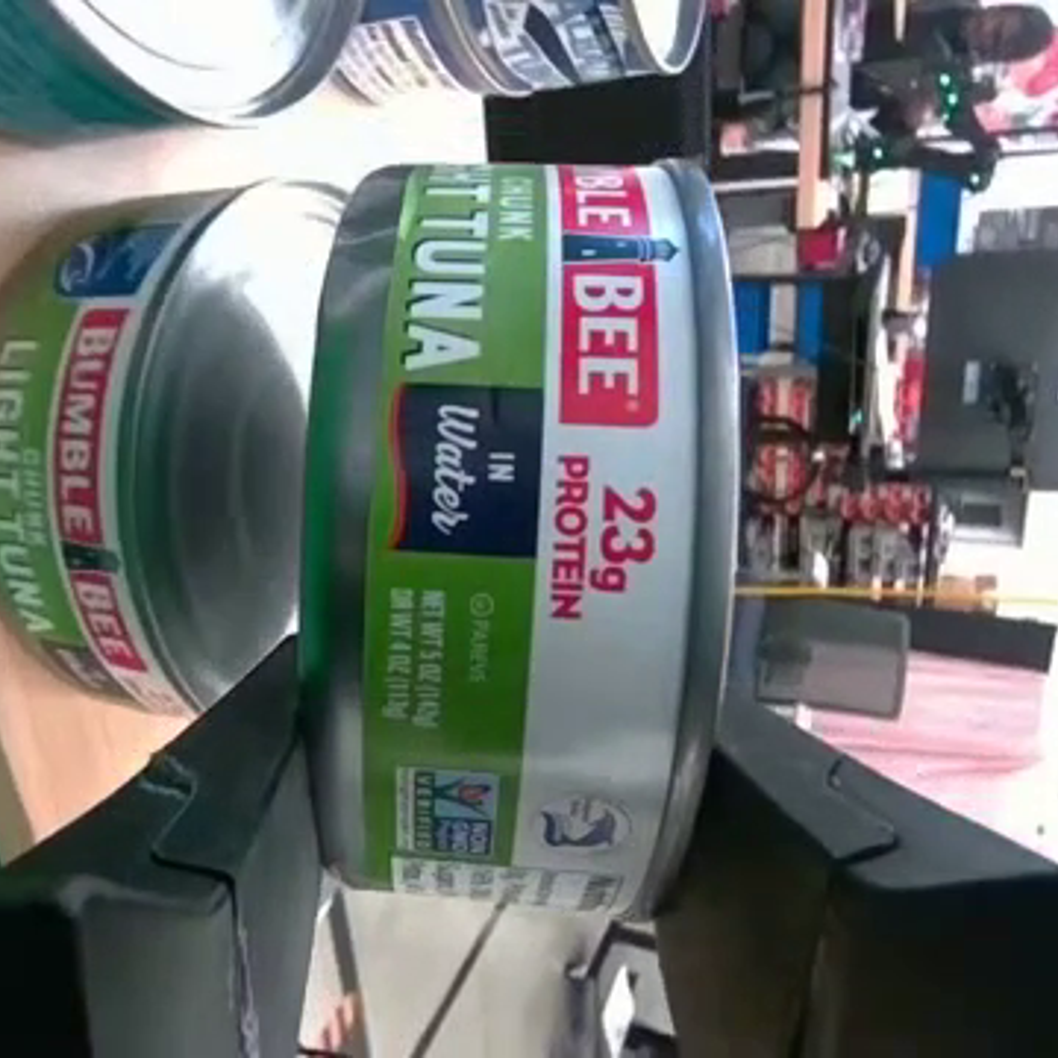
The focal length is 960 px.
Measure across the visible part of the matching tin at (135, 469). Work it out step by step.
Physical span ≈ 6.7 cm
Edges: (108, 695), (167, 205)
Span in pixels = √((167 - 108)² + (695 - 205)²) = 494 px
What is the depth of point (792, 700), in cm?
391.0
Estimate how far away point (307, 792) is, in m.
0.083
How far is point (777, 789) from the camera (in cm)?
7.0
